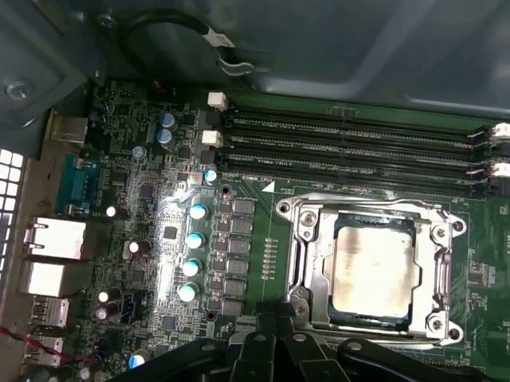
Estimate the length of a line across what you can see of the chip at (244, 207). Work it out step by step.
Actual span ≈ 1.1 cm
Opposite edges: (234, 206), (254, 208)
Span in the image = sqrt((254 - 234)^2 + (208 - 206)^2) = 20 px
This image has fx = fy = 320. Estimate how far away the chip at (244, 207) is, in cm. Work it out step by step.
Distance = focal length * actual span / span in the image = 320 * 1.1 / 20 = 17.6 cm
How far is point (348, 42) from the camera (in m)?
0.14
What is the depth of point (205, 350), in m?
0.10
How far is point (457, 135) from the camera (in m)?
0.17
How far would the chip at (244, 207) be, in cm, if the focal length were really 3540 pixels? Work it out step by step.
Distance = focal length * actual span / span in the image = 3540 * 1.1 / 20 = 194.7 cm
